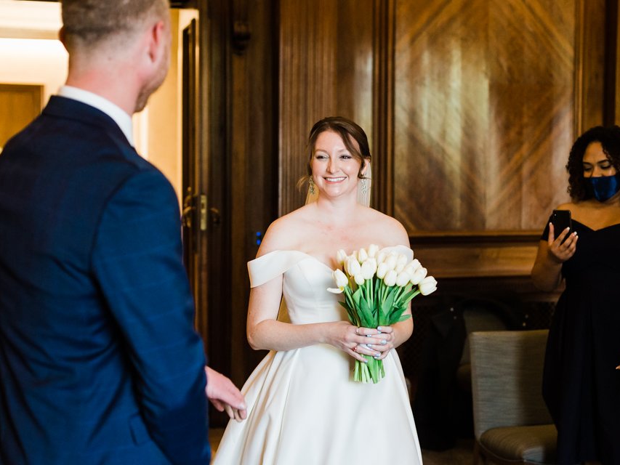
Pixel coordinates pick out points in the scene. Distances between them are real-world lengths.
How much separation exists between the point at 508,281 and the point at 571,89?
4.43 ft

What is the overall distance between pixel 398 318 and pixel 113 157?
1.42 m

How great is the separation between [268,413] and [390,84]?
2805 millimetres

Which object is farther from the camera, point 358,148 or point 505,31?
point 505,31

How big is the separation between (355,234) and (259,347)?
0.51 metres

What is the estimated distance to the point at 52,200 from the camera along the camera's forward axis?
126 cm

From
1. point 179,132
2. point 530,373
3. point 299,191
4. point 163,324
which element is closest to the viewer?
point 163,324

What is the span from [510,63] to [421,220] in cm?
117

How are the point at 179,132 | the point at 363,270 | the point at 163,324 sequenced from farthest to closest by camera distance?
the point at 179,132 > the point at 363,270 > the point at 163,324

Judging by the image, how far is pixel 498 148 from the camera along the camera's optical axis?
5.20 metres

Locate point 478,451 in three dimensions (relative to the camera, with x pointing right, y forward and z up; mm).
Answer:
(723, 3506, -940)

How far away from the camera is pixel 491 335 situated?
349 cm

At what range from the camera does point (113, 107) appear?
1351mm

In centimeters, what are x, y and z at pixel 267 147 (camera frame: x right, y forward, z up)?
(-26, 501, 52)

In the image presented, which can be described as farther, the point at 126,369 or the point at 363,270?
the point at 363,270

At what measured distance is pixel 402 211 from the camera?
5026 mm

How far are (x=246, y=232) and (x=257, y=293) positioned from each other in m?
2.32

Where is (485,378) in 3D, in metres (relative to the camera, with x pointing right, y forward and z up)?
(0.74, 3.47, -0.62)

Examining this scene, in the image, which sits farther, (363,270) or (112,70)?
(363,270)

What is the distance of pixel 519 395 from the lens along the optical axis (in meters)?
3.55

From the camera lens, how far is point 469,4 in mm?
5089

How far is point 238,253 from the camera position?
16.5 ft

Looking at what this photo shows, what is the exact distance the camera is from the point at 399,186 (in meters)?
5.01
